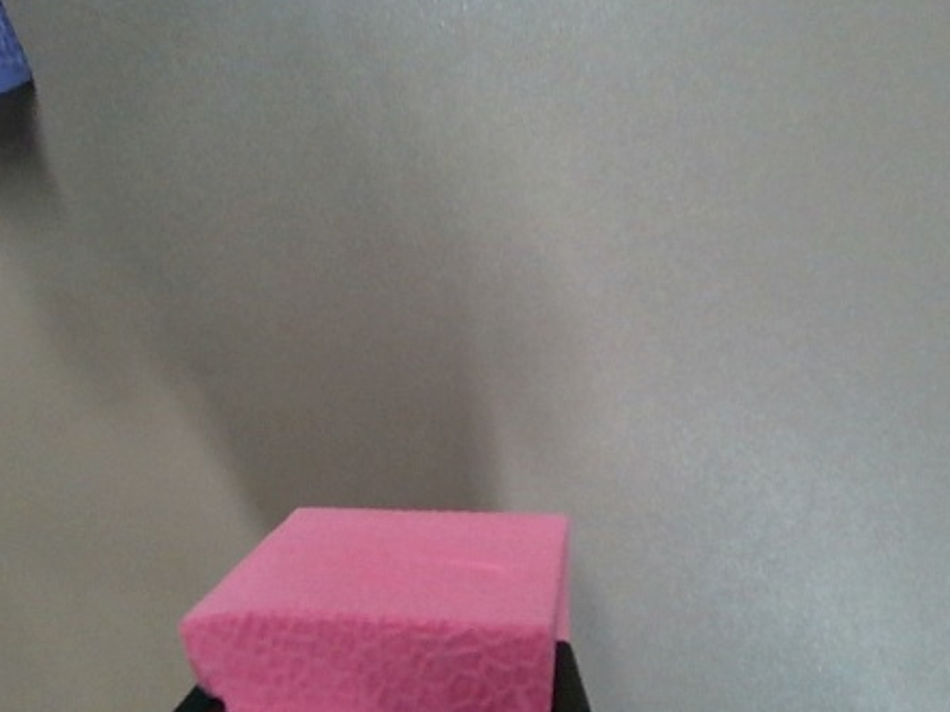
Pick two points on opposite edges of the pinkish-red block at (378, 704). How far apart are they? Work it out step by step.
Physical span ≈ 5.1 cm
Edge pixels: (226, 704), (550, 704)
Span in the image = 550 - 226 = 324 px
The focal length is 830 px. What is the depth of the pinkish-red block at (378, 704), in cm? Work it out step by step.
Distance from the camera = focal length * physical span / span in the image = 830 * 5.1 / 324 = 13.1 cm
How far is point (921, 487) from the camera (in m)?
0.22
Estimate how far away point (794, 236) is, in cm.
21.1
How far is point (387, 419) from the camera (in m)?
0.23
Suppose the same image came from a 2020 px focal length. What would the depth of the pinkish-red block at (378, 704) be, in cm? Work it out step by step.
Distance from the camera = focal length * physical span / span in the image = 2020 * 5.1 / 324 = 31.8 cm
